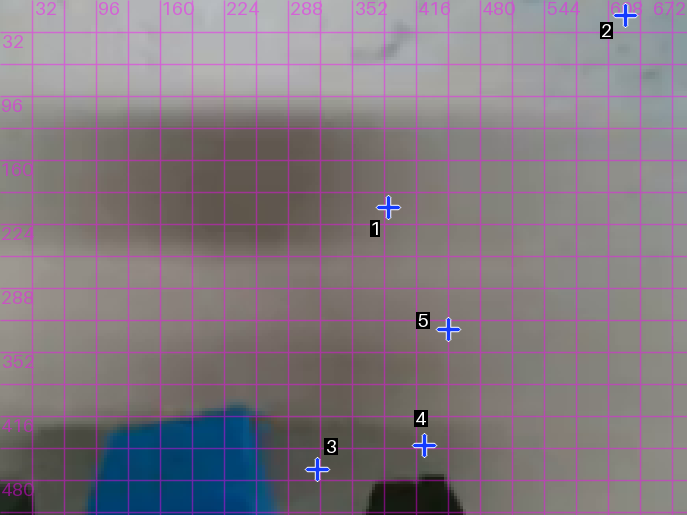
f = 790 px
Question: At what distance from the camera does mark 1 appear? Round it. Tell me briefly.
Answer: Mark 1 appears at a camera distance of 18 cm.

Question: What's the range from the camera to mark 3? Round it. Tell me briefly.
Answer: From the lens, mark 3 is about 20 cm away.

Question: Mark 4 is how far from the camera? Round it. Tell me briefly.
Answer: Relative to the camera, mark 4 sits at a depth of 20 cm.

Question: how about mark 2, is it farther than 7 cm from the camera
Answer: yes

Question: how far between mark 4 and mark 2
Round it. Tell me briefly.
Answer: From mark 4 to mark 2 it is 11 cm.

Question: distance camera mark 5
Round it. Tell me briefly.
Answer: The distance between the lens and mark 5 is 19 cm.

